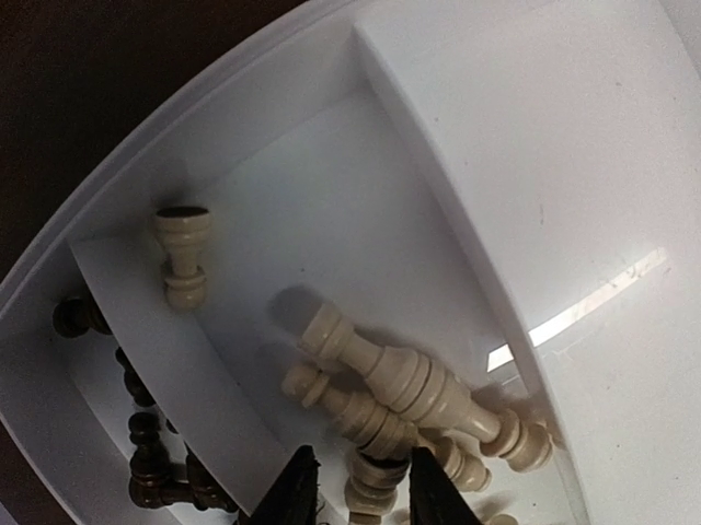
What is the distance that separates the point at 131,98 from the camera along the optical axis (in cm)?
9.6

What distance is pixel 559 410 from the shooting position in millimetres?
98

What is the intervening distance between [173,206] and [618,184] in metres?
0.124

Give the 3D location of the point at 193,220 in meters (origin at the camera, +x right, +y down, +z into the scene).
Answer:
(-0.042, -0.013, 0.086)

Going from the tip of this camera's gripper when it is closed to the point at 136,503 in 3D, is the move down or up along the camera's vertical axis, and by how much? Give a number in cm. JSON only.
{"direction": "down", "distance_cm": 3.7}

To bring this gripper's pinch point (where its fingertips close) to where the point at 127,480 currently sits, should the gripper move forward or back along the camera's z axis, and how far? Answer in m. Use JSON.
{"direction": "forward", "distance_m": 0.023}

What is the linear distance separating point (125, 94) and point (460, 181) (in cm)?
11.0

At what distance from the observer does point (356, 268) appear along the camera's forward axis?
9.5 cm

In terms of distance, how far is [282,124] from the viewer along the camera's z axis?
83 millimetres

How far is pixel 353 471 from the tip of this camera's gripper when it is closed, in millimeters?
7

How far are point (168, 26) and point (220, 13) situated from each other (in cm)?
2.0

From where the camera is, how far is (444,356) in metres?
0.098

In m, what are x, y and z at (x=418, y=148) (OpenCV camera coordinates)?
(0.014, -0.031, 0.087)

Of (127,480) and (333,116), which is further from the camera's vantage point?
(127,480)

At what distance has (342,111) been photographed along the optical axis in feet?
0.287

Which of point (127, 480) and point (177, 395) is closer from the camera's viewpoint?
point (177, 395)

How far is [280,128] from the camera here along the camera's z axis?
8.5cm

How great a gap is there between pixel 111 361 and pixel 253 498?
0.243 feet

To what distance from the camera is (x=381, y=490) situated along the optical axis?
0.312ft

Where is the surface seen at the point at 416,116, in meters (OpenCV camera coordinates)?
(0.014, -0.039, 0.086)

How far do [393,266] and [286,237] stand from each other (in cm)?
2.9

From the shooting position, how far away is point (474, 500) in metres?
0.106

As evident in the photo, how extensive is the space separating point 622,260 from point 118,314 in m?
0.135

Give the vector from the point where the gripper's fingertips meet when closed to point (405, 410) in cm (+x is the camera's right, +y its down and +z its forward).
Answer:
(1.0, -1.9, -0.6)
